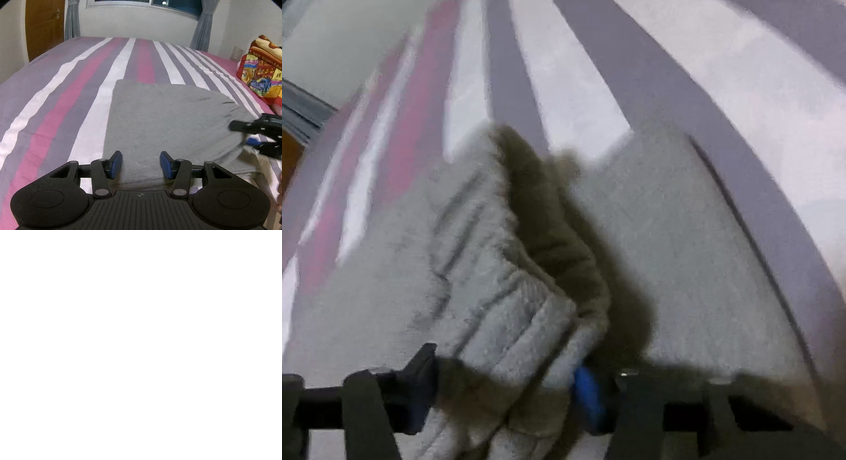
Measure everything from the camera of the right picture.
farther one between the pants at <516, 287> and point <583, 30> ... Point <583, 30>
distance from camera to point <821, 376> ... 119 millimeters
point <663, 100> camera depth ... 247 millimeters
range to point <600, 209> ... 224 millimeters
